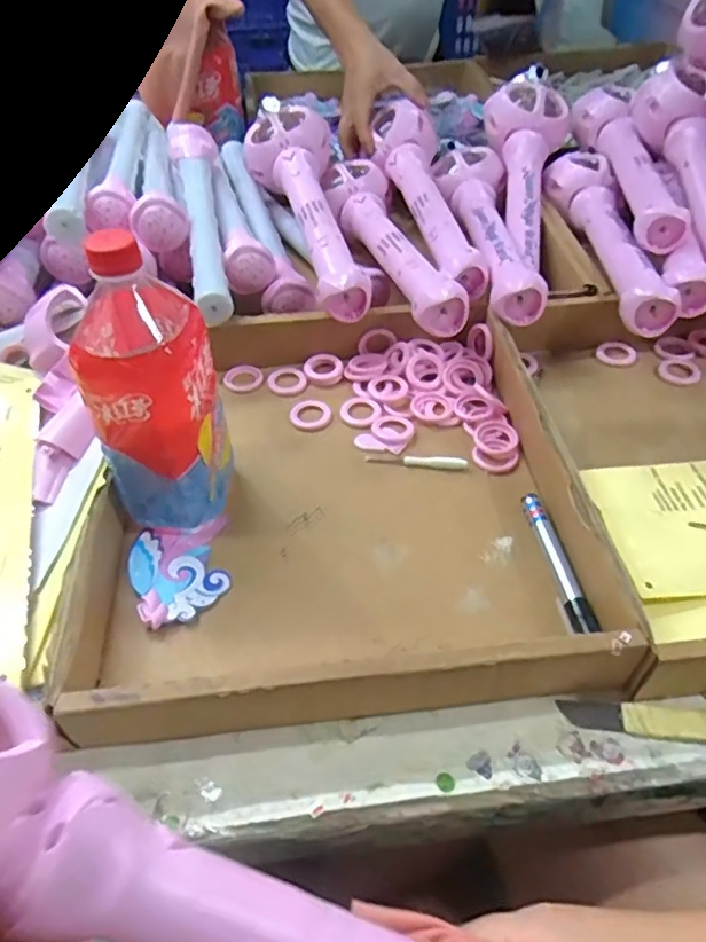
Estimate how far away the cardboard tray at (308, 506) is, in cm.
52.2
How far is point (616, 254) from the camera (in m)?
0.669
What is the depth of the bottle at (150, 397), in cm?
46.1
